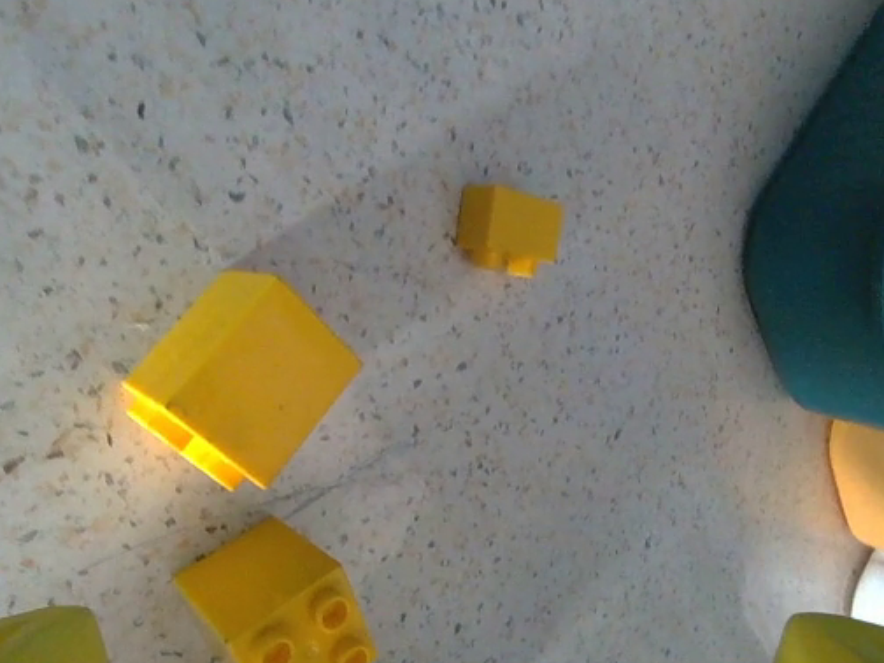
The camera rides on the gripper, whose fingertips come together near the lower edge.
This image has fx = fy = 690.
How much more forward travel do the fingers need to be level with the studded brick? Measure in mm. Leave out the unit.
48

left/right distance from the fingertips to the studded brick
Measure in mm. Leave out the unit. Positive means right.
-35

